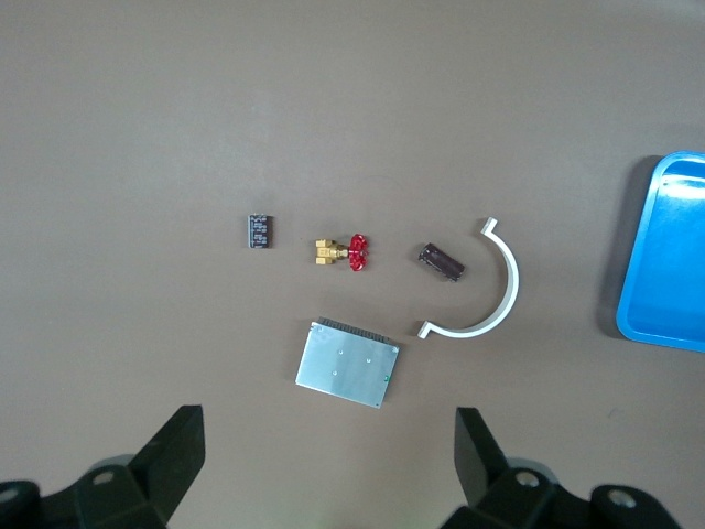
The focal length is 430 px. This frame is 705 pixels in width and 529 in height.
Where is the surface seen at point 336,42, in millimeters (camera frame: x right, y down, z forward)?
(-27, -315, 589)

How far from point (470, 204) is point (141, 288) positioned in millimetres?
512

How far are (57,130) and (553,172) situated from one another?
2.373 feet

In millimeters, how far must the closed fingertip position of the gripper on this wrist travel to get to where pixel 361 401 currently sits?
479

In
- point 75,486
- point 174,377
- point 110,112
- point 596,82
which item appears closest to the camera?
point 75,486

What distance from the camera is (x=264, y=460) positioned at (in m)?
0.69

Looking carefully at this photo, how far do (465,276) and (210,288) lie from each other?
382 millimetres

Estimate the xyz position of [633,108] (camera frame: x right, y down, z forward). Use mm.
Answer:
(383, -221, 583)

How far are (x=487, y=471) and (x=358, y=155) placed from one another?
54.3 cm

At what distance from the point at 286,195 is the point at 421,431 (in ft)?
1.36

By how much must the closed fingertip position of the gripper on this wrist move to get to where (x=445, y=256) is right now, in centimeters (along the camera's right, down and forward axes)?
(13.7, -8.1, 44.1)

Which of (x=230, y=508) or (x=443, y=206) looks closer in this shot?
(x=443, y=206)

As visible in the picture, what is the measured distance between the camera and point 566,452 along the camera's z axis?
0.66m

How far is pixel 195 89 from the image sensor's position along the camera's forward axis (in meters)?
0.61

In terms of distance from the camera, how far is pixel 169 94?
61.0cm

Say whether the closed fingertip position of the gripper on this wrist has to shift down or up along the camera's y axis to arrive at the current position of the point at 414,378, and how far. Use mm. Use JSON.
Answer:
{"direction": "down", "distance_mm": 105}

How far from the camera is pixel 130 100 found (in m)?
0.61

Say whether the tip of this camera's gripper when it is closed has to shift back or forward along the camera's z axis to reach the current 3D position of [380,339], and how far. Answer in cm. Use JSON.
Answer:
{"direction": "forward", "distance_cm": 46.0}

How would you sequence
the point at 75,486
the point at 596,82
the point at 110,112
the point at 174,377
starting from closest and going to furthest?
the point at 75,486, the point at 596,82, the point at 110,112, the point at 174,377

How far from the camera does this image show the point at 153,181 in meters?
0.63

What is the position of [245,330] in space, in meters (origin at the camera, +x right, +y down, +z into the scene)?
(-0.170, 0.094, 0.656)

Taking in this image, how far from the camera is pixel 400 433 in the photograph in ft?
2.19

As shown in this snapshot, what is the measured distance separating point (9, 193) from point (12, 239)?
7.0 cm

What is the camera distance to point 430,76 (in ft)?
1.93

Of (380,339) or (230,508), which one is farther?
(230,508)

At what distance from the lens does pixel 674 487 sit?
65.7 centimetres

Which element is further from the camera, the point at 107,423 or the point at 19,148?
the point at 107,423
